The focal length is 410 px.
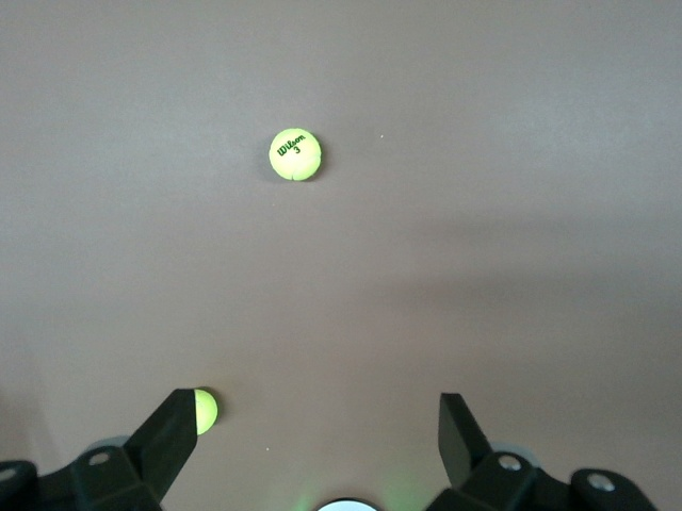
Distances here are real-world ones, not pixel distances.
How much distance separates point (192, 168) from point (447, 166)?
1.201 ft

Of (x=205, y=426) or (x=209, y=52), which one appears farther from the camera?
(x=205, y=426)

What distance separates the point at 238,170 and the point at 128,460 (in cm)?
52.2

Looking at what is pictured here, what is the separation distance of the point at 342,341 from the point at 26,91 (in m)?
0.577

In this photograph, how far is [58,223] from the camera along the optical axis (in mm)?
609

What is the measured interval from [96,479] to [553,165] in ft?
2.094

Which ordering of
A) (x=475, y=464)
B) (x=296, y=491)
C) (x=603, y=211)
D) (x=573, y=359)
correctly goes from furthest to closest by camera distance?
(x=296, y=491), (x=573, y=359), (x=603, y=211), (x=475, y=464)

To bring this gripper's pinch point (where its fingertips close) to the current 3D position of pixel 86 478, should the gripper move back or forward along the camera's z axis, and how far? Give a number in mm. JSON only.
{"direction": "back", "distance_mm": 64}

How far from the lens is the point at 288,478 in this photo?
692 millimetres

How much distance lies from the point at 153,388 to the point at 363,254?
1.314ft

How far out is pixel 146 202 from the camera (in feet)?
1.980

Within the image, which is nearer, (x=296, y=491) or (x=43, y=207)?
(x=43, y=207)

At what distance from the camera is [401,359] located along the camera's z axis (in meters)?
0.649

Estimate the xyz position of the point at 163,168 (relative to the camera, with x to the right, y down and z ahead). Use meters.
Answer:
(-0.261, -0.132, 0.594)

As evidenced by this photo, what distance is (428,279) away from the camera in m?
0.624

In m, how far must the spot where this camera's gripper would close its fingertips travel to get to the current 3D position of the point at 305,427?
0.554

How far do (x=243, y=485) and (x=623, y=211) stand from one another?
0.746 m

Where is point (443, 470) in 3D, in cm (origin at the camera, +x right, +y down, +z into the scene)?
(16.7, 35.2, 68.7)

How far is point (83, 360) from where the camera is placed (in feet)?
2.140

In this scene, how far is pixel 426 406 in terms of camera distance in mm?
665

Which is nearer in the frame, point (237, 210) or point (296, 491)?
point (237, 210)

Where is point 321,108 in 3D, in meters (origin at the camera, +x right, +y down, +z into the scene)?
(-0.032, -0.213, 0.576)

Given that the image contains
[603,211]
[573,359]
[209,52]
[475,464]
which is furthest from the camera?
[573,359]

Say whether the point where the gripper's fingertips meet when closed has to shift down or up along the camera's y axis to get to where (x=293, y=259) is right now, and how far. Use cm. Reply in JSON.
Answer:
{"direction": "up", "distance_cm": 6.3}

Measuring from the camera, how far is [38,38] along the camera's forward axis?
56.1cm

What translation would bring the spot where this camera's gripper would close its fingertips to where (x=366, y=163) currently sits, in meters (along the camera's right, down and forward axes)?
(0.041, -0.200, 0.426)

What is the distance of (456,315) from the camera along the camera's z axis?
635mm
